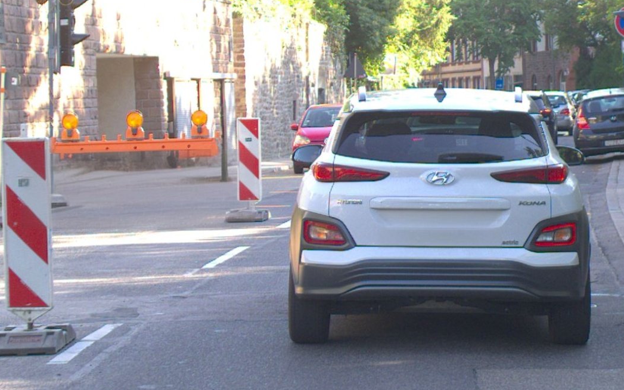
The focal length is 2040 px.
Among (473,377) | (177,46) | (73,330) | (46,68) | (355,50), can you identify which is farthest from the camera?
(355,50)

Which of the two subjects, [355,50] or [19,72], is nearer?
[19,72]

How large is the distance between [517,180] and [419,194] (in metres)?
0.56

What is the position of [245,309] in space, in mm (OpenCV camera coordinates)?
(-476, 808, 14570)

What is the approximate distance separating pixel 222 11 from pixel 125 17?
8.87 meters

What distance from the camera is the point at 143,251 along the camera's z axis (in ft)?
67.2

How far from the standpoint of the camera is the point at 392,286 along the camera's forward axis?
1143 centimetres

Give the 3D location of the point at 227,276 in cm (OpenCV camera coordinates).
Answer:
(-72, 69, 1736)

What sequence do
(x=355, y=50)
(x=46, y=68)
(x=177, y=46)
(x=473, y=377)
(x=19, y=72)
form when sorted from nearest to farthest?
(x=473, y=377), (x=19, y=72), (x=46, y=68), (x=177, y=46), (x=355, y=50)

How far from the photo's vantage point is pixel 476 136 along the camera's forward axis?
11.6 m

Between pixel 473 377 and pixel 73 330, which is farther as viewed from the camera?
pixel 73 330

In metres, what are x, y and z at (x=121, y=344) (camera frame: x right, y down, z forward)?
(-1.17, 0.91, 12.59)

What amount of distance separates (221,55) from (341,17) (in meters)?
18.9

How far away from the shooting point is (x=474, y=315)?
12.3m

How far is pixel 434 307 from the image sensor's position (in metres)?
11.5

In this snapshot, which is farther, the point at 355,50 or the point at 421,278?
the point at 355,50

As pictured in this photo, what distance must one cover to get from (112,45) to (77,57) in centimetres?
454

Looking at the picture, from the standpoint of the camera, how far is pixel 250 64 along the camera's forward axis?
4896 centimetres

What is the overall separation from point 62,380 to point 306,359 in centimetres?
143

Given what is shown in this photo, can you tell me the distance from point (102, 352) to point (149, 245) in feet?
29.9

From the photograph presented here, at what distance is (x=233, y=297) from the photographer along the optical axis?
1513cm

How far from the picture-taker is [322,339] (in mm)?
11854

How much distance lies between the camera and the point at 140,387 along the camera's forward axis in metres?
10.7
